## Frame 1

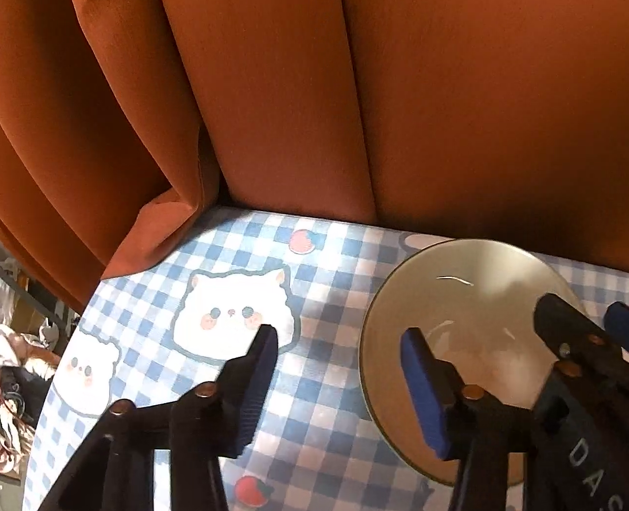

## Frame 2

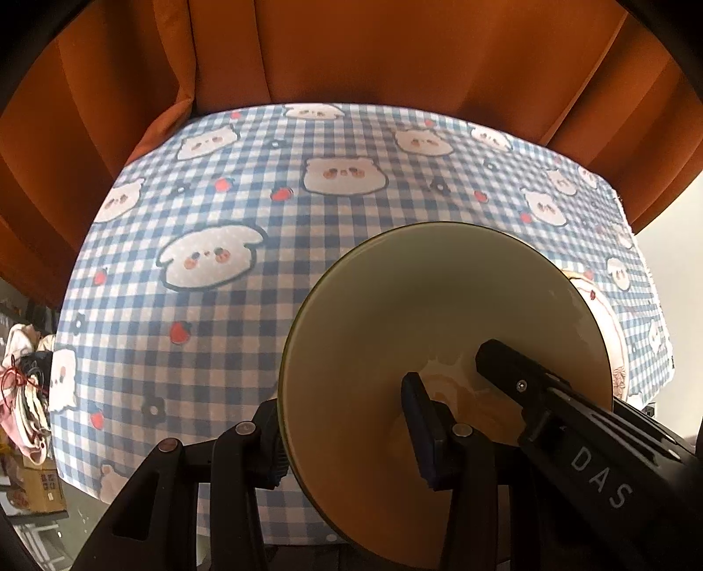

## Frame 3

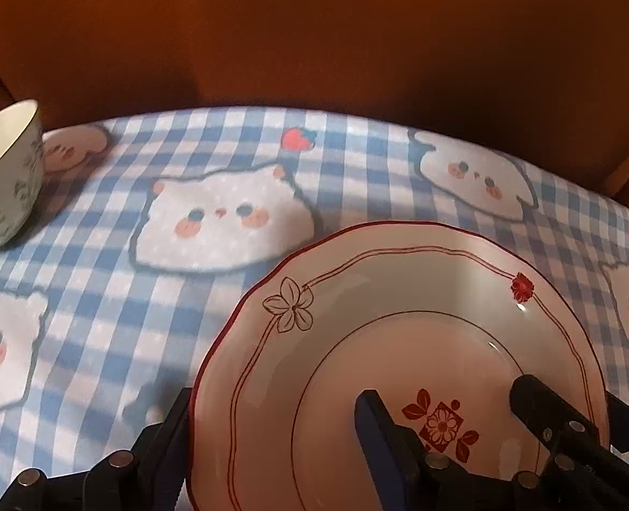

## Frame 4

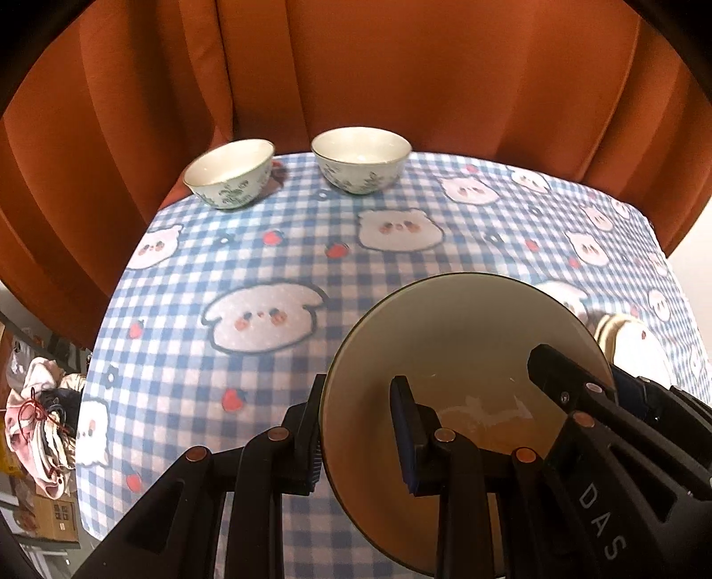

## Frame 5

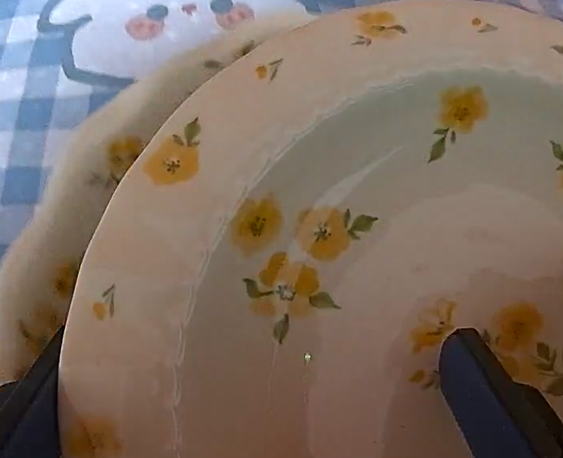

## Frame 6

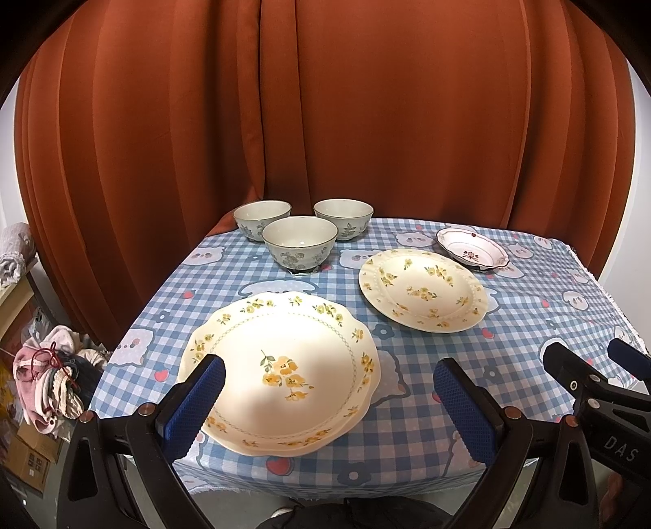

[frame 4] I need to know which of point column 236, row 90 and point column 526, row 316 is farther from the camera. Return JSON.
{"value": "point column 236, row 90"}
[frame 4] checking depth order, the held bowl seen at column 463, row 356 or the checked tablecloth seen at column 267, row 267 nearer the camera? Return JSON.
{"value": "held bowl"}
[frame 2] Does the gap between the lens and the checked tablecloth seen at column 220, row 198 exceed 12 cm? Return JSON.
{"value": true}
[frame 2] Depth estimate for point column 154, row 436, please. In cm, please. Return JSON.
{"value_cm": 17.0}
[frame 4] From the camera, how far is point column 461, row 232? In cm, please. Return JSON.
{"value_cm": 31.5}
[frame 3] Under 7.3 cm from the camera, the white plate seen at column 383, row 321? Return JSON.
{"value": false}
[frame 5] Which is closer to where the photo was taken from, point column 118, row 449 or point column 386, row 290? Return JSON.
{"value": "point column 118, row 449"}
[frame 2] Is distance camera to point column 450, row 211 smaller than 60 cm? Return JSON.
{"value": true}
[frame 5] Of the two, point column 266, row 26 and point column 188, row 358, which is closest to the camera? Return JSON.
{"value": "point column 188, row 358"}
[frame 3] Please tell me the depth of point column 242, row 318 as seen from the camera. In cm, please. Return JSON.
{"value_cm": 10.9}
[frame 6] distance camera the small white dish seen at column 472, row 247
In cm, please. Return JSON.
{"value_cm": 52.5}
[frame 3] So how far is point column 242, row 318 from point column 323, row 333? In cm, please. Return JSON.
{"value_cm": 3.3}
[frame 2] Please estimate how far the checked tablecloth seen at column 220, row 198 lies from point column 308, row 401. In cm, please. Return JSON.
{"value_cm": 28.2}
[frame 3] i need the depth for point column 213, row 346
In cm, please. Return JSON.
{"value_cm": 10.5}
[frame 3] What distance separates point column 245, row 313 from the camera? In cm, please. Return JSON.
{"value_cm": 11.1}
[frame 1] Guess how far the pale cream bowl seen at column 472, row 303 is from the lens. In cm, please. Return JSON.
{"value_cm": 15.5}
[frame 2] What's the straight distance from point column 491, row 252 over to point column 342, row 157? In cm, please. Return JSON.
{"value_cm": 28.4}
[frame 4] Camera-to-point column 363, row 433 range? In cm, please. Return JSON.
{"value_cm": 10.8}
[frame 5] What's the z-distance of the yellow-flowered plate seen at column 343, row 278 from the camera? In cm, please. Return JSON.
{"value_cm": 12.1}
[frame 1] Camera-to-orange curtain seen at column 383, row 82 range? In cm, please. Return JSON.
{"value_cm": 14.7}
